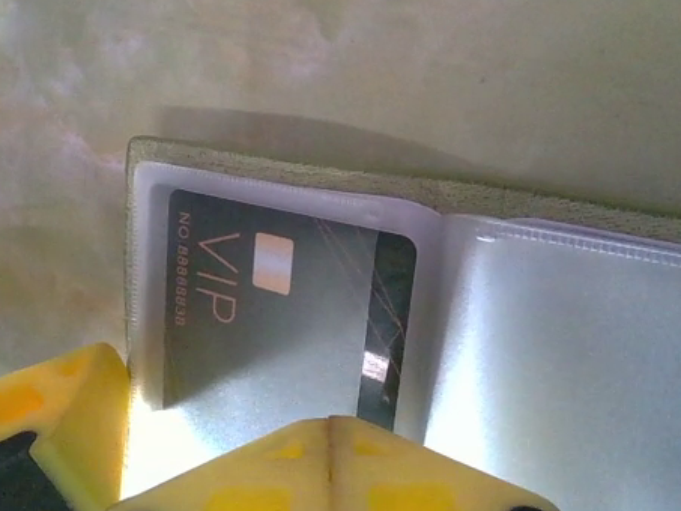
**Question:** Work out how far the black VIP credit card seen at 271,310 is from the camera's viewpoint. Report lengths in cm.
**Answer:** 11.7 cm

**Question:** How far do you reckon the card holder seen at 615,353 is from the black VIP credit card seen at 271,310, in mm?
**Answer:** 62 mm

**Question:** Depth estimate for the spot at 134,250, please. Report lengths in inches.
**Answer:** 5.4 in

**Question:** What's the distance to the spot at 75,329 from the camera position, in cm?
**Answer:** 17.6 cm

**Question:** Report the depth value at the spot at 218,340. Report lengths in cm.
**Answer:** 12.6 cm

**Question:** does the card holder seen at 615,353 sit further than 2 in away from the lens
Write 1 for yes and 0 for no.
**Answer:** 1

